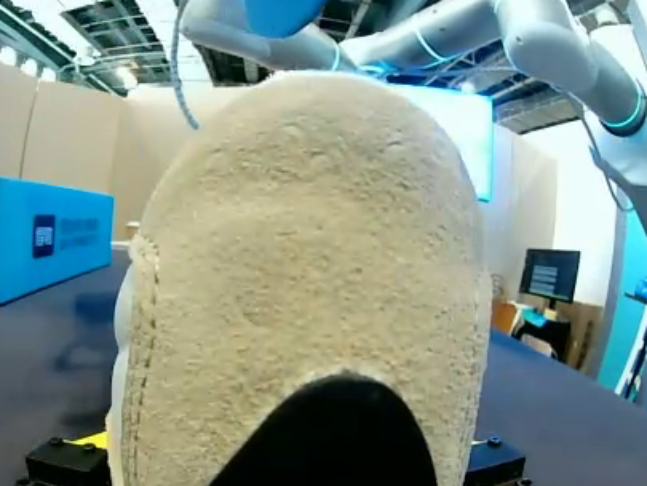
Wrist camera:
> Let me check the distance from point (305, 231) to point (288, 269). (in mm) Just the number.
8
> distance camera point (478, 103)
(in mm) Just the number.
1765
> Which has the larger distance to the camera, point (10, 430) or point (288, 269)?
point (10, 430)
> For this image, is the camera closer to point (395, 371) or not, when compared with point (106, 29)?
Yes
